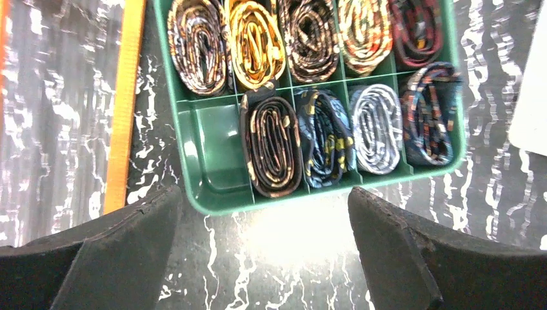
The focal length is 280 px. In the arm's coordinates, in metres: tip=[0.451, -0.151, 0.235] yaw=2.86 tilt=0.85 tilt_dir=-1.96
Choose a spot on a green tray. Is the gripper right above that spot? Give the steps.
Green tray: pixel (221, 194)
Spot straight below the gripper: (248, 170)
Offset right in the picture ~ -0.029 m
Offset up in the picture ~ -0.036 m
Picture right, in the arm's axes = (cos(yaw), sin(yaw)) = (cos(2.86), sin(2.86)) = (-0.961, 0.278)
Picture up, in the arm's axes = (-sin(yaw), cos(yaw)) = (-0.278, -0.961)
Move = offset right * picture right + offset up * picture up = -0.029 * (-0.961, 0.278) + (-0.036) * (-0.278, -0.961) = (0.038, 0.027) m
Target = tip + move = (0.451, -0.151) + (0.038, 0.027) = (0.489, -0.124) m
Distance to move = sqrt(0.038**2 + 0.027**2) = 0.047 m
Lined up (within 0.02 m)? 0.047 >= 0.02, so no
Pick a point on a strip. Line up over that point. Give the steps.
Strip: pixel (377, 122)
Spot straight below the gripper: (248, 170)
Offset right in the picture ~ 0.149 m
Offset up in the picture ~ 0.053 m
Picture right, in the arm's axes = (cos(yaw), sin(yaw)) = (cos(2.86), sin(2.86)) = (-0.961, 0.278)
Picture up, in the arm's axes = (-sin(yaw), cos(yaw)) = (-0.278, -0.961)
Move = offset right * picture right + offset up * picture up = 0.149 * (-0.961, 0.278) + 0.053 * (-0.278, -0.961) = (-0.158, -0.010) m
Target = tip + move = (0.451, -0.151) + (-0.158, -0.010) = (0.293, -0.161) m
Distance to move = sqrt((-0.158)**2 + (-0.010)**2) = 0.158 m
Lined up already (within 0.02 m)? 0.158 >= 0.02, so no
